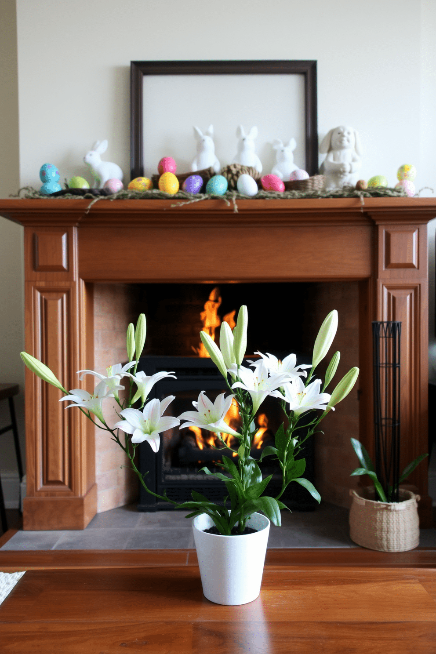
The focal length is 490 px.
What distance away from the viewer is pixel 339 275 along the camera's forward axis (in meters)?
2.18

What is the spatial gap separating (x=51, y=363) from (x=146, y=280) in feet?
1.80

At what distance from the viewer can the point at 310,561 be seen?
185 cm

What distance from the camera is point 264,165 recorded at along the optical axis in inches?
92.2

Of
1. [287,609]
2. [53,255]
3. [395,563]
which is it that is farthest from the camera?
[53,255]

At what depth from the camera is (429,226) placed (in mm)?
2518

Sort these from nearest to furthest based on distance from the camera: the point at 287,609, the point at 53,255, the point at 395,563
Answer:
the point at 287,609 < the point at 395,563 < the point at 53,255

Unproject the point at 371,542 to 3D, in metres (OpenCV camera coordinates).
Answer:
(0.60, 0.84, 1.93)

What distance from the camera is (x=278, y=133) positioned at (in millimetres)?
2342

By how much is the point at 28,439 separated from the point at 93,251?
866 mm

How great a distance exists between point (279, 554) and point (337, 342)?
3.42 ft

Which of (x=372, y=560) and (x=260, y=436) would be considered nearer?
(x=372, y=560)

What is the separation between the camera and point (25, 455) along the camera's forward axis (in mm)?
2709

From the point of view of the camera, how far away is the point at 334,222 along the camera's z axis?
2.14m

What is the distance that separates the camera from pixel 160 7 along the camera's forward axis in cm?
232

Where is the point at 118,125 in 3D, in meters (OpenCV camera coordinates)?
(-0.47, -0.95, 2.32)

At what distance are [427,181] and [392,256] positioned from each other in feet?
2.05

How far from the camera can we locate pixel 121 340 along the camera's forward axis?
2.58 metres

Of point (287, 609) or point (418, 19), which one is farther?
point (418, 19)

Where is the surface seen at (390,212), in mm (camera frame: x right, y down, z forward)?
(734, -485, 2100)

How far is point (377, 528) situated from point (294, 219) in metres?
1.29

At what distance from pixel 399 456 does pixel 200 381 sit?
3.06ft

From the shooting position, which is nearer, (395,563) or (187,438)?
(395,563)
